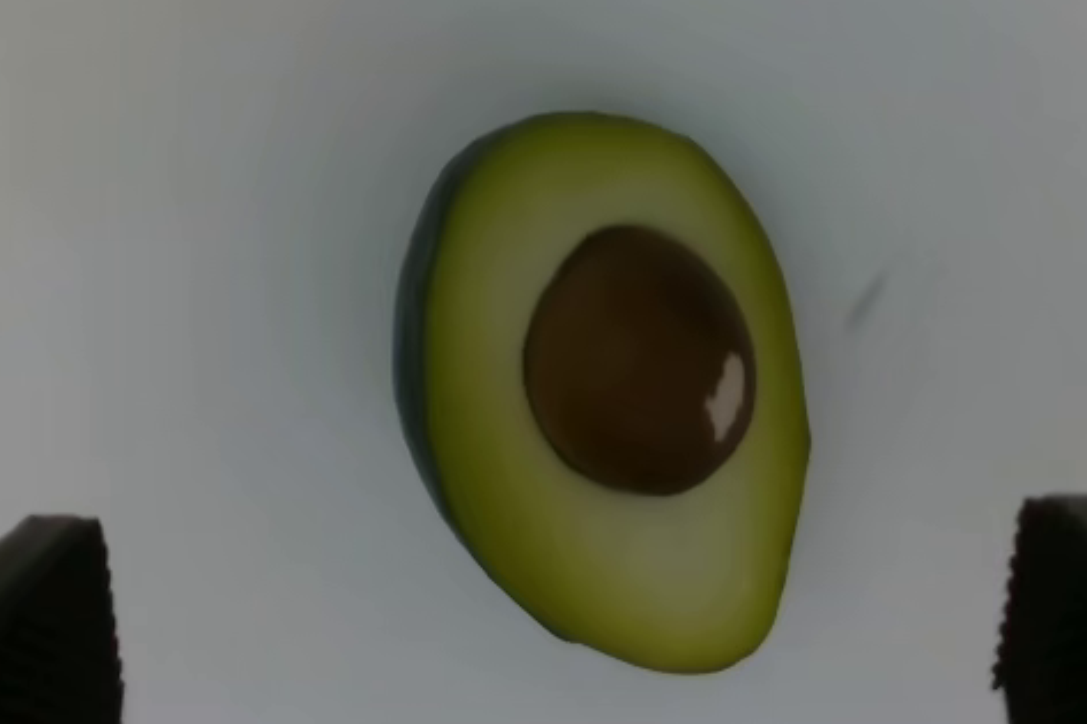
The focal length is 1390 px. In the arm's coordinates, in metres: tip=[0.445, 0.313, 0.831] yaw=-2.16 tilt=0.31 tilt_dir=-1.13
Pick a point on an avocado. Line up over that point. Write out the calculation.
Avocado: pixel (607, 387)
Spot straight below the gripper: (467, 359)
Error right in the picture ~ 0.020 m
Error up in the picture ~ -0.005 m
Picture right, in the arm's axes = (cos(yaw), sin(yaw)) = (cos(-2.16), sin(-2.16)) = (-0.556, -0.831)
Picture up, in the arm's axes = (-sin(yaw), cos(yaw)) = (0.831, -0.556)
Move = error right * picture right + error up * picture up = 0.020 * (-0.556, -0.831) + (-0.005) * (0.831, -0.556) = (-0.015, -0.014) m
Goal = tip + move = (0.445, 0.313) + (-0.015, -0.014) = (0.430, 0.299) m
Length of the move = sqrt((-0.015)**2 + (-0.014)**2) = 0.021 m
Lined up to begin with (within 0.02 m)? 0.021 >= 0.02, so no
